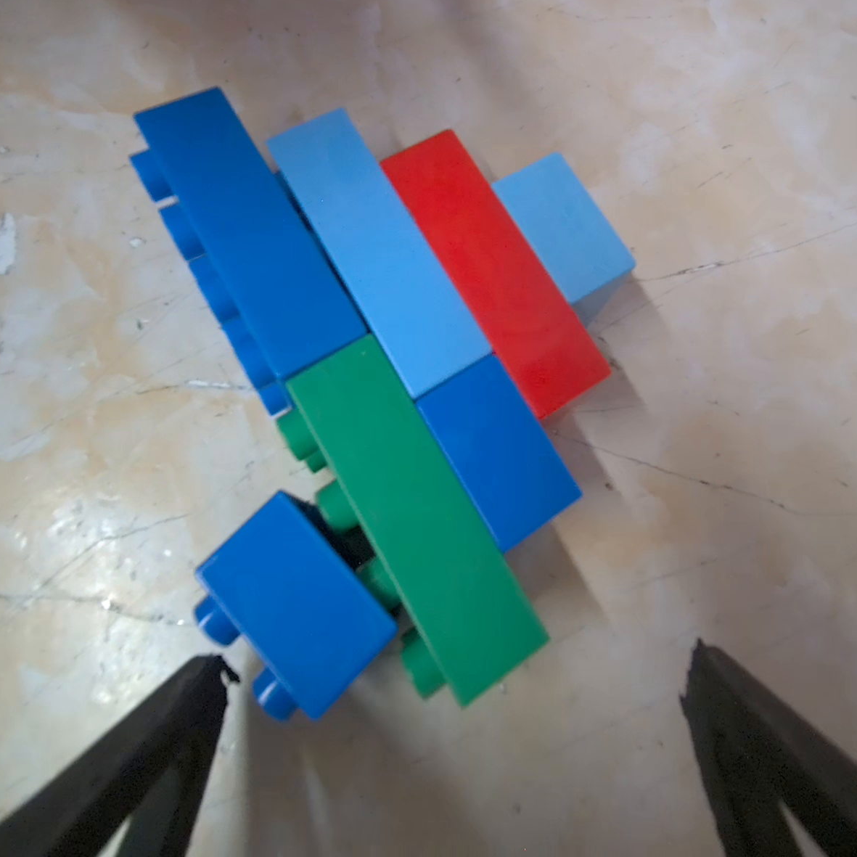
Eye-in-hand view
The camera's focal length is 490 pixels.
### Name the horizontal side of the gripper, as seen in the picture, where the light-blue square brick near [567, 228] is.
Right.

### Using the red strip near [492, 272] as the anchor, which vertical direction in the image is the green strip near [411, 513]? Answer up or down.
Down.

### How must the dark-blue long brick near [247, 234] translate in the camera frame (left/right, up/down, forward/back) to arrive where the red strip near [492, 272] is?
52 mm right / 6 mm down / 4 mm forward.

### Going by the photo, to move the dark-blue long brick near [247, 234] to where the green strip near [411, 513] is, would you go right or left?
Right.

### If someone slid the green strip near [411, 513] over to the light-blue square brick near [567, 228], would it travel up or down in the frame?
Up.

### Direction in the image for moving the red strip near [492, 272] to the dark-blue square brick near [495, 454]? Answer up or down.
Down.

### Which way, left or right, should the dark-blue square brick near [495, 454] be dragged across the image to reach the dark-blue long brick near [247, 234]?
Left.

